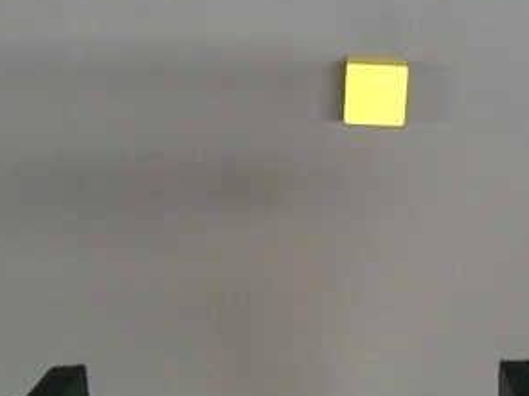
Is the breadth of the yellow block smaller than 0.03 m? no
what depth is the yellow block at 0.560 m
